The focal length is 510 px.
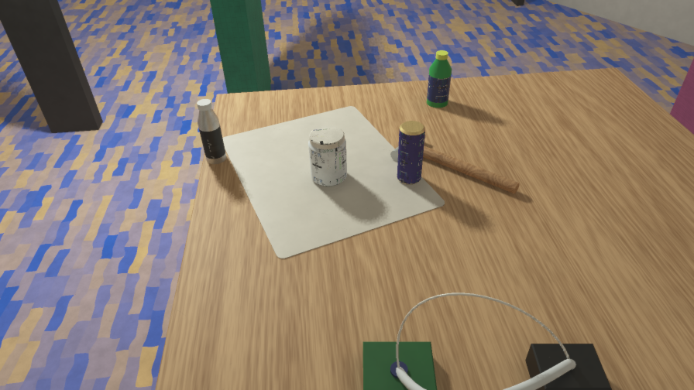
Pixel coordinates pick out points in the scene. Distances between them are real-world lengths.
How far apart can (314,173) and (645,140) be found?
2.631 ft

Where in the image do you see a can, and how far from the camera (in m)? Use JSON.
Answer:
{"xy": [410, 152], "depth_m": 1.057}

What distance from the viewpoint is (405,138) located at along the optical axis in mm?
1042

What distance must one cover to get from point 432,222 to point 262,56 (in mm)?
1906

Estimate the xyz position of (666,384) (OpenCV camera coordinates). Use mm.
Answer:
(463, 275, 741)

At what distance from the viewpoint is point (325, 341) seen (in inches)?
31.95

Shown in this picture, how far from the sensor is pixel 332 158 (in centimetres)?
106.5

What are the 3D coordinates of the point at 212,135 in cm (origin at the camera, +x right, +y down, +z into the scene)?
(-30.2, -13.3, 114.8)

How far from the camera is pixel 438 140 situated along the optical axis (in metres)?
1.25

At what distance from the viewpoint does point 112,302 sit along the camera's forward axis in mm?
1805

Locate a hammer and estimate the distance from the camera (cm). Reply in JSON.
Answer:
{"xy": [466, 169], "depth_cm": 112.2}

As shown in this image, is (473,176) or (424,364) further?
(473,176)

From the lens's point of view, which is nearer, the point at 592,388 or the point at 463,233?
the point at 592,388

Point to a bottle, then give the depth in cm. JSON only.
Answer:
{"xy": [439, 80], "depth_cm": 132.4}

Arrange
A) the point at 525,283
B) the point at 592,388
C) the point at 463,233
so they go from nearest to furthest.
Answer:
the point at 592,388
the point at 525,283
the point at 463,233

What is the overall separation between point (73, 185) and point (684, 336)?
237.1 centimetres

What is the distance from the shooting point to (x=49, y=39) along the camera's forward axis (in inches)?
94.18

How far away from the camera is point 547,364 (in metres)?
0.72

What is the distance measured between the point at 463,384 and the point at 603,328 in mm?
258

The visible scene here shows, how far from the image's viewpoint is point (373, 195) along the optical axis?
3.576 ft
